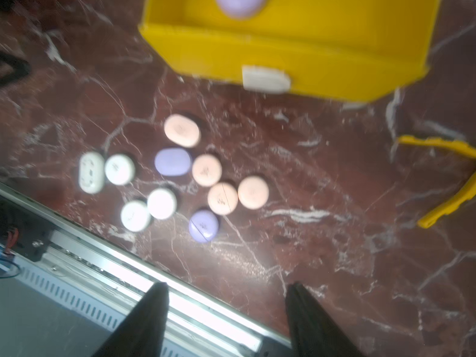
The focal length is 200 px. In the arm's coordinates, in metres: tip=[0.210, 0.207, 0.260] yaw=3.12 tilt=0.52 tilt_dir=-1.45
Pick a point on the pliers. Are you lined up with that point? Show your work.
Pliers: at (467, 195)
Where the gripper would land: (238, 216)
Gap right in the picture ≈ 0.331 m
Gap up in the picture ≈ 0.037 m
Picture right, in the arm's axes = (cos(yaw), sin(yaw)) = (cos(3.12), sin(3.12)) = (-1.000, 0.022)
Picture up, in the arm's axes = (-sin(yaw), cos(yaw)) = (-0.022, -1.000)
Move = gap right × picture right + gap up × picture up = 0.331 × (-1.000, 0.022) + 0.037 × (-0.022, -1.000) = (-0.332, -0.030) m
Goal = tip + move = (0.210, 0.207) + (-0.332, -0.030) = (-0.122, 0.177) m
Distance to move = √((-0.332)² + (-0.030)²) = 0.333 m
Lined up (within 0.02 m)? 0.333 ≥ 0.02, so no
